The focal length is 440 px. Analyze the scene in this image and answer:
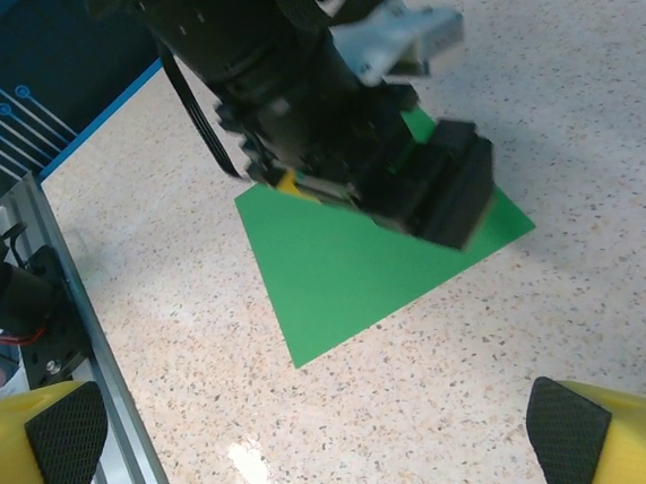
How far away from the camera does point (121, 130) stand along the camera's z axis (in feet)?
2.04

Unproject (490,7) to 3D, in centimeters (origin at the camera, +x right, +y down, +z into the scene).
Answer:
(16.3, -22.8, 43.0)

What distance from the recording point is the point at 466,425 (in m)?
0.26

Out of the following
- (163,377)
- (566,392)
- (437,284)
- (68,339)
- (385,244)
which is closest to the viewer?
(566,392)

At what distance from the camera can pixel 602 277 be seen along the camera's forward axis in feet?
0.89

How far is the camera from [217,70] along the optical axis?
171 mm

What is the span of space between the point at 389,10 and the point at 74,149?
60.7 cm

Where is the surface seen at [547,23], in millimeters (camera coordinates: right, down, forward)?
(197, -192, 389)

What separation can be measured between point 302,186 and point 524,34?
297 mm

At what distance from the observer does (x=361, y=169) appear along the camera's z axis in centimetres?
19.5

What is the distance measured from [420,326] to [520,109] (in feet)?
0.64

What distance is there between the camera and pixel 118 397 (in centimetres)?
38.1

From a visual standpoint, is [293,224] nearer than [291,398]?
No

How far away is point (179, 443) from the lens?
13.14 inches

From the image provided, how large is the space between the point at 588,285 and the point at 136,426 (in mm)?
349

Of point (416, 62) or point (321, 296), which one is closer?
point (416, 62)

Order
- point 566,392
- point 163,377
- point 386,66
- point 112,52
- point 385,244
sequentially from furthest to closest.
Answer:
point 112,52, point 163,377, point 385,244, point 386,66, point 566,392

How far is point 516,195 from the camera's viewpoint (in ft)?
1.05

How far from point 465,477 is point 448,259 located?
13.9 centimetres

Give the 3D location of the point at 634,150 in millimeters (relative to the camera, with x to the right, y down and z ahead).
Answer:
(210, -61, 301)

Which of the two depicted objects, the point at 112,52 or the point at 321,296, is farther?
the point at 112,52

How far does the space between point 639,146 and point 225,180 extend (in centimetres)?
35.8

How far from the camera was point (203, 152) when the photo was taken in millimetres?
511
